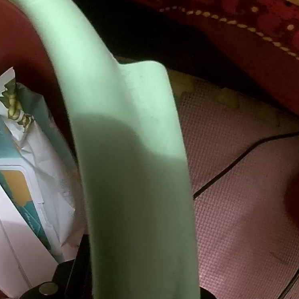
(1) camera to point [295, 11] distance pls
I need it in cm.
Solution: Looks like 20.5 cm.
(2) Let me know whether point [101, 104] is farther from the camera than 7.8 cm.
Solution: Nope
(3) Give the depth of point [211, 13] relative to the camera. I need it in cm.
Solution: It's roughly 27.3 cm from the lens.
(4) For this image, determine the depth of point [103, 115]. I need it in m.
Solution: Depth: 0.052 m.
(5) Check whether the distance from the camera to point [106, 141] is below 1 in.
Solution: Nope
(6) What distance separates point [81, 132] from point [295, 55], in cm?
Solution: Around 31.4 cm, point to point.
